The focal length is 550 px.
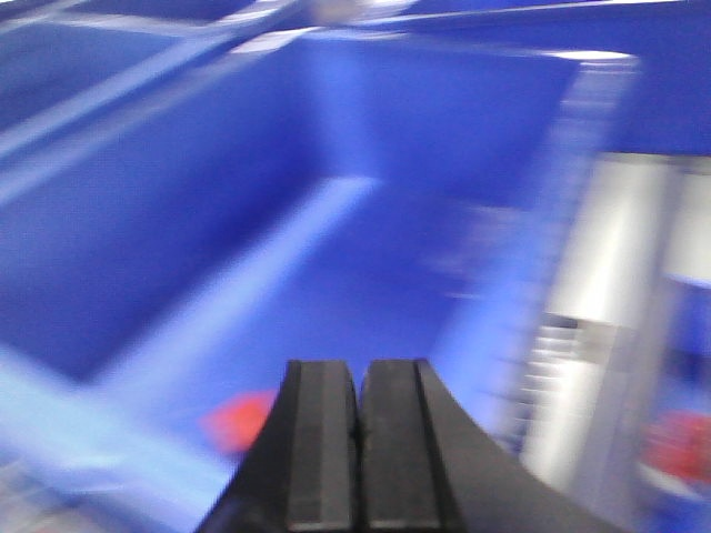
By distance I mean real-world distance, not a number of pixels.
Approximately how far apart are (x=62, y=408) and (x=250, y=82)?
379mm

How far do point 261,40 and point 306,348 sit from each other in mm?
328

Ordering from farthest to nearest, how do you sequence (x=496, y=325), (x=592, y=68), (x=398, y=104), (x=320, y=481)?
(x=398, y=104) > (x=592, y=68) > (x=496, y=325) > (x=320, y=481)

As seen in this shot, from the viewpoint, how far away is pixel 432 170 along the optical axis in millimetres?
602

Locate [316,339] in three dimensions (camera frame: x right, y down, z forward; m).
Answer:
(-0.034, 0.077, 0.467)

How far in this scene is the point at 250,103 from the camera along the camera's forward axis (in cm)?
54.3

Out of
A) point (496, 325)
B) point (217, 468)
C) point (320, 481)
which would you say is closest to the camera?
point (320, 481)

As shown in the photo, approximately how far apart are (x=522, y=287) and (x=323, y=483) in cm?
21.6

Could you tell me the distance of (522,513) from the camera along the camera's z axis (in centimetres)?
6.7

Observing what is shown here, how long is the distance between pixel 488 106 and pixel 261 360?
317 mm

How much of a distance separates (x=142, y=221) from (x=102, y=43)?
1.048 feet

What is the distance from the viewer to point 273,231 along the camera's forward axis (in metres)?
0.59

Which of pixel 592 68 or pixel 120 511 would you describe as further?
pixel 592 68

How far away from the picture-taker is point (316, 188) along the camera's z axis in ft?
2.15

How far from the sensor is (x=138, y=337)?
0.47m

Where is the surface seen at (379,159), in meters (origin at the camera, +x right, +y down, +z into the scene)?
(0.027, -0.103, 0.629)

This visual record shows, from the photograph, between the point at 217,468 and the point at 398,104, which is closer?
the point at 217,468

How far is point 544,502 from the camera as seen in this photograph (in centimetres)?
7.0

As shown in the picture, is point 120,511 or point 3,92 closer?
point 120,511

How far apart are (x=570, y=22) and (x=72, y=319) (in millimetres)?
553

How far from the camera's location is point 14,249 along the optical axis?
37.4cm

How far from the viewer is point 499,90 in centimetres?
51.7

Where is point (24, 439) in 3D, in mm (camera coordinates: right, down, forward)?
(-138, 79, 231)
